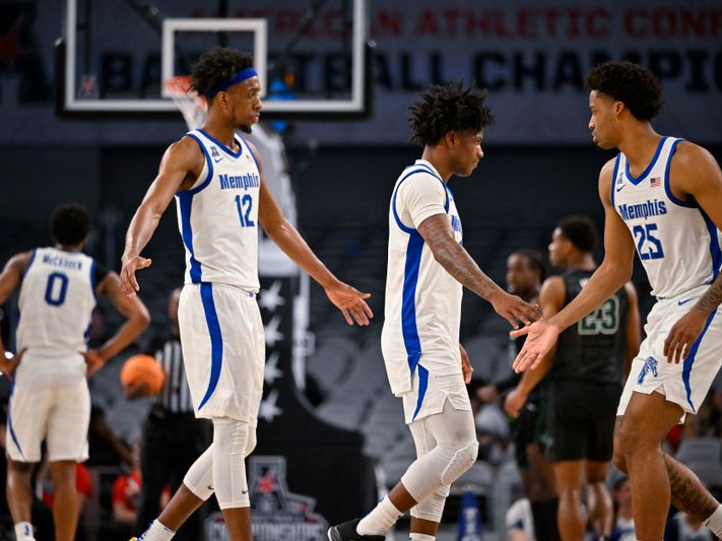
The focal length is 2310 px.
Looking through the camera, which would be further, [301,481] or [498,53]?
[498,53]

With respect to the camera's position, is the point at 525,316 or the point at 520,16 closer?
the point at 525,316

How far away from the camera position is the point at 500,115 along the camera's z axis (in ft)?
132

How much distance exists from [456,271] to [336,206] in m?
34.5

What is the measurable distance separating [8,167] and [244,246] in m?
33.3

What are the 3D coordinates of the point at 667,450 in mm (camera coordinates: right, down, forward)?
(3055, 1791, 23050)

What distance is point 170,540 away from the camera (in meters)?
10.9

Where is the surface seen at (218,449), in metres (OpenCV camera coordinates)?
(-0.65, 0.81, 10.55)

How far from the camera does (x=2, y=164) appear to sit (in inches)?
1720

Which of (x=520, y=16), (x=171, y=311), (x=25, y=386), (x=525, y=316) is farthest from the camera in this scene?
(x=520, y=16)

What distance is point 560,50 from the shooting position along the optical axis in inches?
1542

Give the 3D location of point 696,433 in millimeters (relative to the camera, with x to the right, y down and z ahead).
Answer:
(3567, 1740, 24629)

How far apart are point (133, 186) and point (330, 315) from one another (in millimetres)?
5367

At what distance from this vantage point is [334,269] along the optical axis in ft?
136

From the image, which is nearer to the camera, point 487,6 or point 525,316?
point 525,316

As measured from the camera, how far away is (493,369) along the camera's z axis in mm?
32158

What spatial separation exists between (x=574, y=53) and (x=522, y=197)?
5.14 meters

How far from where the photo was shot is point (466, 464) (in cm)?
1034

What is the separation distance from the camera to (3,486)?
706 inches

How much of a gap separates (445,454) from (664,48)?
2912 centimetres

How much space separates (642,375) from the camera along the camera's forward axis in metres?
10.1

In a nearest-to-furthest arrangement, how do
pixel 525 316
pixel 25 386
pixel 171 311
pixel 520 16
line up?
pixel 525 316 < pixel 25 386 < pixel 171 311 < pixel 520 16

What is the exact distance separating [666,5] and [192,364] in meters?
29.2
